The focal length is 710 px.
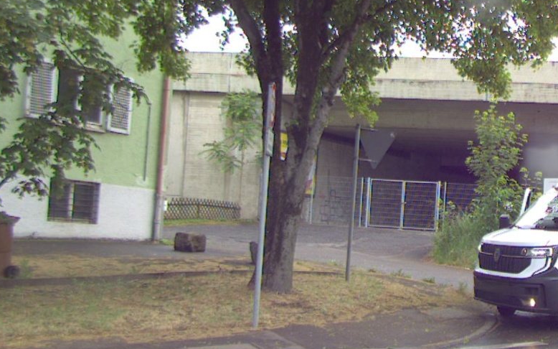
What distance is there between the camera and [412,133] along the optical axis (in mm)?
36741

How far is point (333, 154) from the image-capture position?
3778 centimetres

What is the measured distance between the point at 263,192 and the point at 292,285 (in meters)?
1.53

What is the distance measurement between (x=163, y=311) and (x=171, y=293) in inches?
42.8

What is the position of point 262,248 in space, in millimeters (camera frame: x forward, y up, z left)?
(11444, -1120, 243)

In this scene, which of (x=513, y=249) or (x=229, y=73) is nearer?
(x=513, y=249)

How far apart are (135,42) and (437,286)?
310 inches

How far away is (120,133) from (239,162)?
14212mm

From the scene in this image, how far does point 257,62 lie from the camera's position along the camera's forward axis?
12186 millimetres

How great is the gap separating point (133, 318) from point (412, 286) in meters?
5.08

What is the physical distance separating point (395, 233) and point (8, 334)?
60.9ft

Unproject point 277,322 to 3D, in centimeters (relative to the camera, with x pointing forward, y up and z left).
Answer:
(950, -189, 1)

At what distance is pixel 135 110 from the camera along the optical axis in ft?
62.1

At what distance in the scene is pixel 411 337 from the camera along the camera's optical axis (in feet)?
29.1

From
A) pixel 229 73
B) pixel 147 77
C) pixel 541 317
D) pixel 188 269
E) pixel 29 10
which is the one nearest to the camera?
pixel 29 10

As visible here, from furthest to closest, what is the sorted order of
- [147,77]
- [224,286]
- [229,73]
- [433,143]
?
[433,143] > [229,73] > [147,77] > [224,286]

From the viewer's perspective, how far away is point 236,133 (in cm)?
3131

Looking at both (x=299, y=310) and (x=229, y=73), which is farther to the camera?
(x=229, y=73)

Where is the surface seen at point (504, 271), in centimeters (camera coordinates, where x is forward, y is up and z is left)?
(1007, -138, -334)

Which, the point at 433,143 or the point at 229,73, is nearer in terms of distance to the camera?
the point at 229,73

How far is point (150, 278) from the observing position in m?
11.8

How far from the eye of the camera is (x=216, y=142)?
3342cm

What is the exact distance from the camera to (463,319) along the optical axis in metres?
10.2
